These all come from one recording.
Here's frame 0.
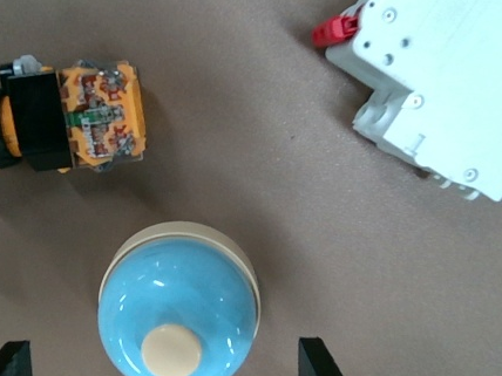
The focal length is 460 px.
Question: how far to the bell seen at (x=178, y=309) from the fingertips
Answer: 0.9 inches.

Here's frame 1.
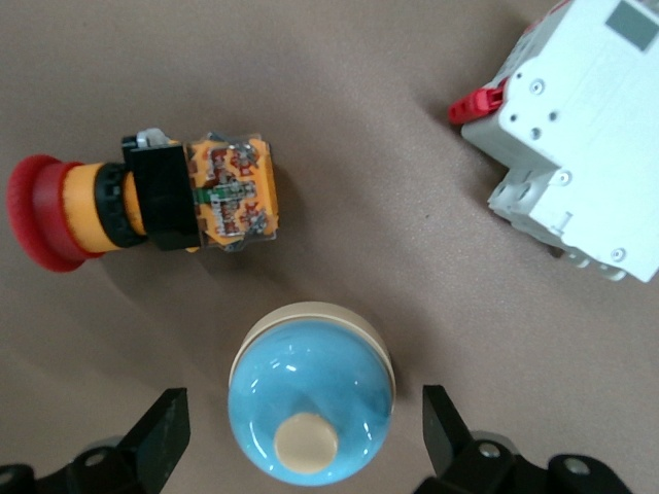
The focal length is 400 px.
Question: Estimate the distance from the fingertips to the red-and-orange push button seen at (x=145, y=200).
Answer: 3.8 inches.

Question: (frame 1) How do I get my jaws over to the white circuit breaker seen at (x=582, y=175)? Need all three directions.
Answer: Right: 3.2 inches / up: 3.4 inches / back: 1.7 inches.

